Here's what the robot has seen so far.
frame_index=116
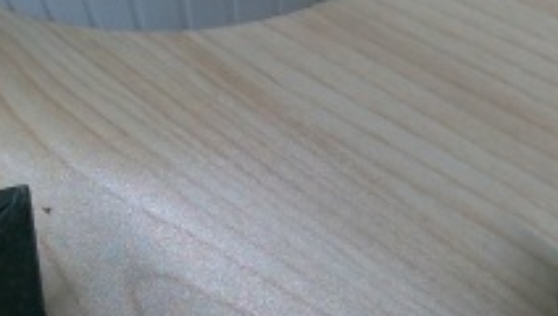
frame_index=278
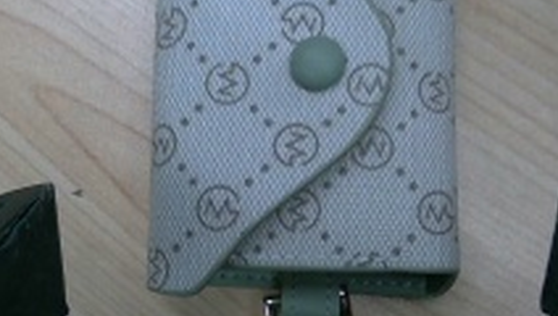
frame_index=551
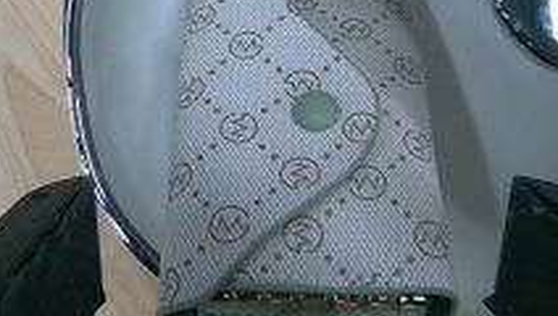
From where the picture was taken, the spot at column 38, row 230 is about 7.7 cm away.
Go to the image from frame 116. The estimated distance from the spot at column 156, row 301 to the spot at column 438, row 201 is 5.4 cm.
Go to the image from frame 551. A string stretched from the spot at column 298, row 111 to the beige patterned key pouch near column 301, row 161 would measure 1.3 cm.
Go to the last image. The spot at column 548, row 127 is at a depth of 12.5 cm.
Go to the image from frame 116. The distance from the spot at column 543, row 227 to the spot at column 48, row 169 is 9.2 cm.
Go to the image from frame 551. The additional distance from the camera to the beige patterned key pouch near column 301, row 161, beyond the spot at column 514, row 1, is 2.9 cm.
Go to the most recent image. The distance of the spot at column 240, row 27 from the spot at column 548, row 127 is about 7.4 cm.
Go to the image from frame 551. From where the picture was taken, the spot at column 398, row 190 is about 12.4 cm away.
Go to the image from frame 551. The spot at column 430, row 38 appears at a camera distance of 15.6 cm.
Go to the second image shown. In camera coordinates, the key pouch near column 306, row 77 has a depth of 10.9 cm.
